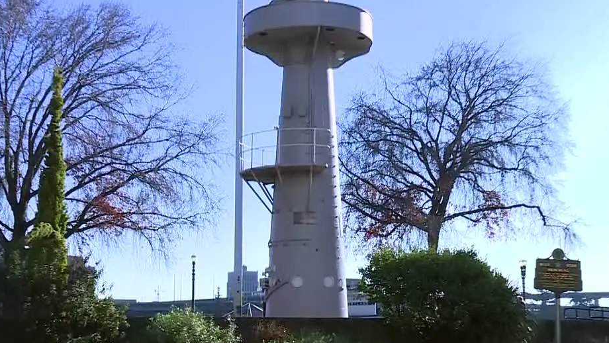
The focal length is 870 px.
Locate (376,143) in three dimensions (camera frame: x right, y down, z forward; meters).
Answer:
(2.74, -1.06, 32.92)

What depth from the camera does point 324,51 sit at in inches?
986

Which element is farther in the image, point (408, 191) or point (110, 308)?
point (408, 191)

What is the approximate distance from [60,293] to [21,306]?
89 centimetres

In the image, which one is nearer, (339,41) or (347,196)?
(339,41)

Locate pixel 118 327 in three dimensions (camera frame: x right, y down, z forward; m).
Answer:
(-4.22, 3.54, 19.60)

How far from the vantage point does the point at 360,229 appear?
33858 millimetres

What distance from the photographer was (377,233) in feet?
110

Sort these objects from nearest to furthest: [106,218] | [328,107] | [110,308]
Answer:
1. [110,308]
2. [328,107]
3. [106,218]

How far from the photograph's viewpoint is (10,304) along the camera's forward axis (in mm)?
18462

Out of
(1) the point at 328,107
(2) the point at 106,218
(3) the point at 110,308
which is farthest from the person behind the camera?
(2) the point at 106,218

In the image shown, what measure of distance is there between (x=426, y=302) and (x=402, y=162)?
1360 centimetres

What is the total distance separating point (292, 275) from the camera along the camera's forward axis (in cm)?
2374

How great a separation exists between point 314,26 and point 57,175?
805cm

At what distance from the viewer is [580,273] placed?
2095 cm

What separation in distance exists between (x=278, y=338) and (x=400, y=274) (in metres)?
3.19

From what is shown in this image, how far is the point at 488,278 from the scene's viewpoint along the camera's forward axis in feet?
65.2

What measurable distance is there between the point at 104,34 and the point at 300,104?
28.0 ft

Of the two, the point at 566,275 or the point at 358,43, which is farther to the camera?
the point at 358,43

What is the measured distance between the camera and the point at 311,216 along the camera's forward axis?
24.0 meters

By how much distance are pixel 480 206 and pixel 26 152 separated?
1647 cm

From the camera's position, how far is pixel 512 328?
63.9 feet

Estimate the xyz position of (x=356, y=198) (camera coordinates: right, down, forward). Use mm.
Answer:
(1990, 1053, 33247)
